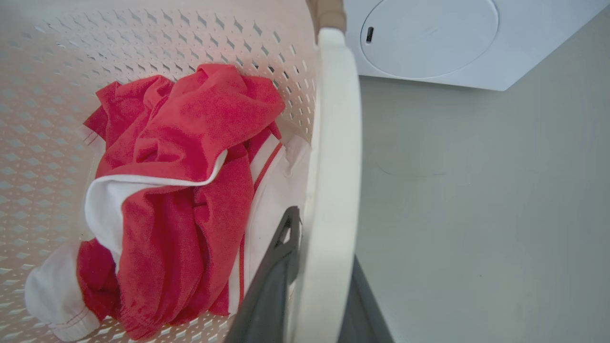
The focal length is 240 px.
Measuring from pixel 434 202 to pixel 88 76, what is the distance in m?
0.323

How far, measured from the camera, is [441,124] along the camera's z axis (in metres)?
0.217

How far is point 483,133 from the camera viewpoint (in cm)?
20.8

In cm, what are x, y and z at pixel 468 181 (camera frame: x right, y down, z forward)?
(14.5, -0.7, 20.5)

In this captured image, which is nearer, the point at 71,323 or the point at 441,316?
the point at 71,323

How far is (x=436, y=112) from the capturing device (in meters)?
0.220

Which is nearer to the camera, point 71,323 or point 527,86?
point 71,323

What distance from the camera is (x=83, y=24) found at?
0.526ft

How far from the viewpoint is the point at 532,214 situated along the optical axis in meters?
0.192

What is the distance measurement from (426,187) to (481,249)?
0.223 feet

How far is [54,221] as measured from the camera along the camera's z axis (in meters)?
0.201

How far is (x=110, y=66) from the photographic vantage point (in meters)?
0.196

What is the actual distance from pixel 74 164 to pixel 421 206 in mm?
324

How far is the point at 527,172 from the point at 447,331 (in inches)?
6.02

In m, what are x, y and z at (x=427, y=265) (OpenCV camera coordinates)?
(0.107, 0.067, 0.204)

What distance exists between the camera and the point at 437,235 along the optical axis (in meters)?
0.204

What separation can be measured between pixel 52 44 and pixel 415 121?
0.311 m

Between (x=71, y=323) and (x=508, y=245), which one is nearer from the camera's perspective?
(x=71, y=323)

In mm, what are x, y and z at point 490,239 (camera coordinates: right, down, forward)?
(158, 43, 195)

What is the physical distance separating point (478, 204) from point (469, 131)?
6.7 cm

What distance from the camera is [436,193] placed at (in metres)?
0.209
